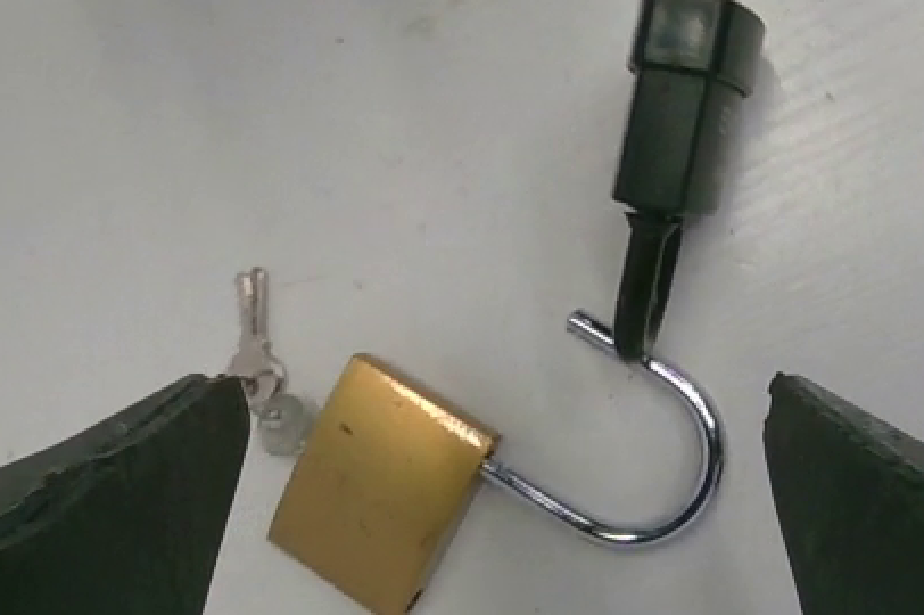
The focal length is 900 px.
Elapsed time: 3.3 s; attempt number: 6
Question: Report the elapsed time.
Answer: 3.3 s

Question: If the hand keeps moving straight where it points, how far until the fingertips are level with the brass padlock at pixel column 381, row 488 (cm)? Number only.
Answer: 4.0

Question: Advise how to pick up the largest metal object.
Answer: Grip the padlock by opposite sides of its solid body, keeping clear of the open shackle.

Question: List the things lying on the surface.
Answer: Open padlock, small keys, black plastic object

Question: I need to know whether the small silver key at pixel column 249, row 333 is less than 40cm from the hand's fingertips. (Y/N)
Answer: Y

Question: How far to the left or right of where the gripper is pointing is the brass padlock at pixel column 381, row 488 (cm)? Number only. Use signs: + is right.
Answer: -3.5

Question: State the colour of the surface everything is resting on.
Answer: The surface is a pale greyish white.

